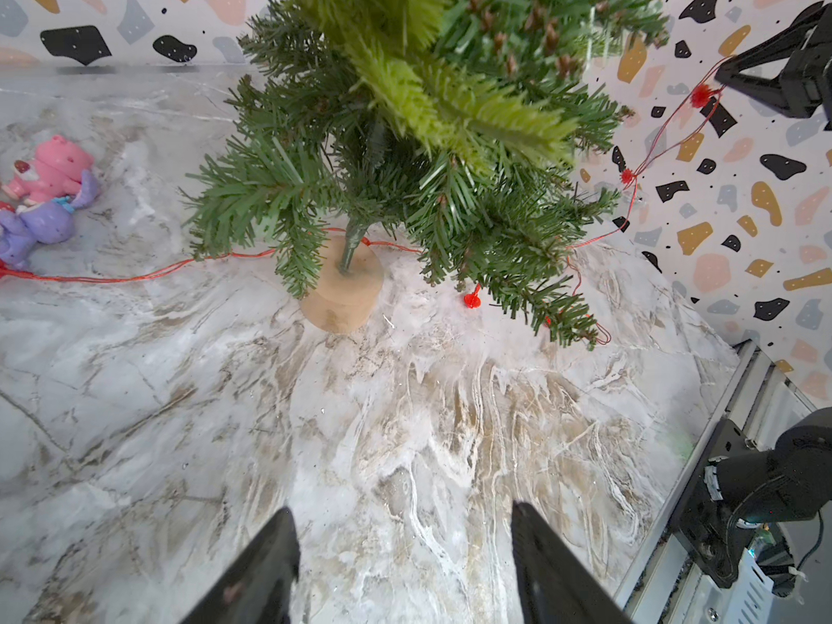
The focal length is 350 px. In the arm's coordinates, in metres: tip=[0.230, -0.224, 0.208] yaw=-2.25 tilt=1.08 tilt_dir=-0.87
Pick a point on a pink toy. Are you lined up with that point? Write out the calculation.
Pink toy: at (47, 178)
Where the gripper would land if it went straight down: (316, 553)
Error right in the image ≈ -0.256 m
Error up in the image ≈ 0.244 m
Image right, in the arm's axes = (cos(yaw), sin(yaw)) = (cos(-2.25), sin(-2.25)) = (-0.628, -0.778)
Image up, in the arm's axes = (-sin(yaw), cos(yaw)) = (0.778, -0.628)
Move = error right · image right + error up · image up = -0.256 · (-0.628, -0.778) + 0.244 · (0.778, -0.628) = (0.351, 0.046) m
Goal = tip + move = (0.230, -0.224) + (0.351, 0.046) = (0.581, -0.178) m
Distance to move = √(0.351² + 0.046²) = 0.354 m
Lined up (within 0.02 m)? 0.354 ≥ 0.02, so no
